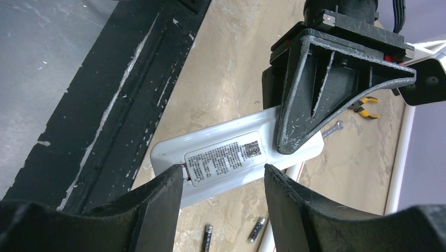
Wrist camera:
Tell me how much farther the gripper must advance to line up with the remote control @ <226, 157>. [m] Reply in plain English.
Only counting the approach direction, the remote control @ <226, 157> is forward of the fingertip plane by 0.014 m.
